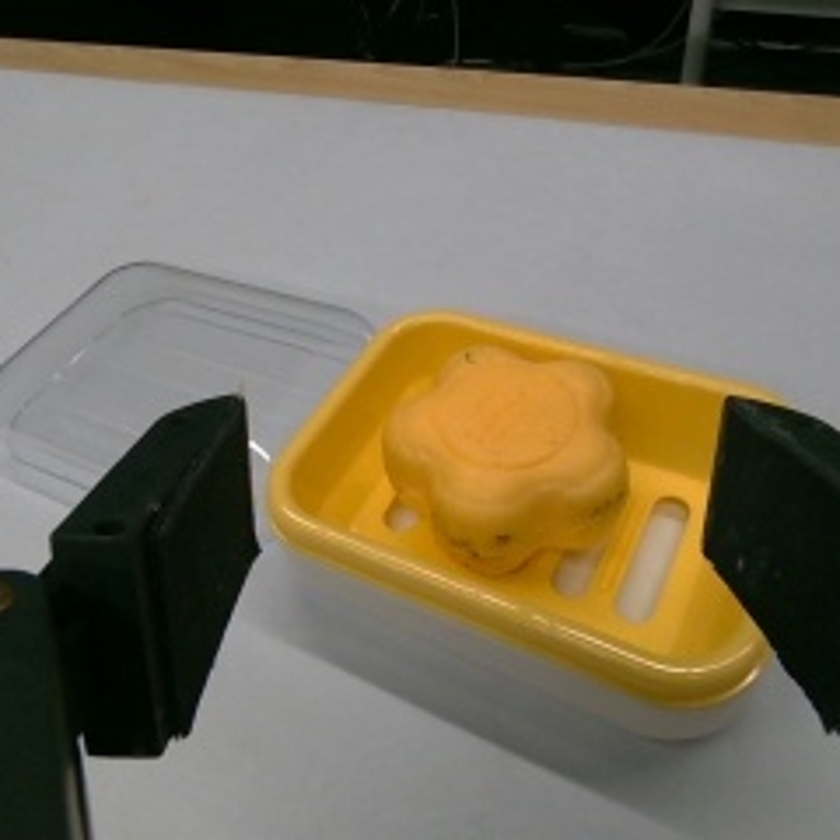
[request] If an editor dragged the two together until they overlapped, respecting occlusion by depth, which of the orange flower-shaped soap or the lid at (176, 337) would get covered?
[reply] the lid
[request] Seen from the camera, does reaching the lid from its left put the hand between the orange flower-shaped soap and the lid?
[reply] no
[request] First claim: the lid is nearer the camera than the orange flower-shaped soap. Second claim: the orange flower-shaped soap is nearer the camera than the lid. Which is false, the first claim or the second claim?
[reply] the first claim
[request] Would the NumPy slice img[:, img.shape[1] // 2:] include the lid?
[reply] no
